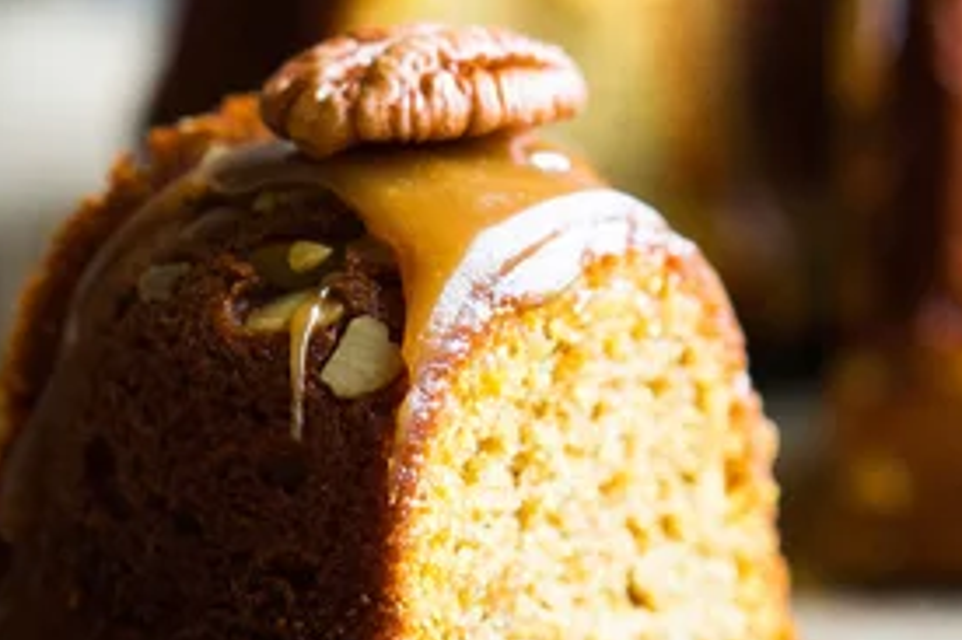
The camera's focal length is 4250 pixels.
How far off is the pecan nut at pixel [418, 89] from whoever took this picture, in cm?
about 39.6 cm
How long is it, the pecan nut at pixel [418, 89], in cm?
about 3.0 cm
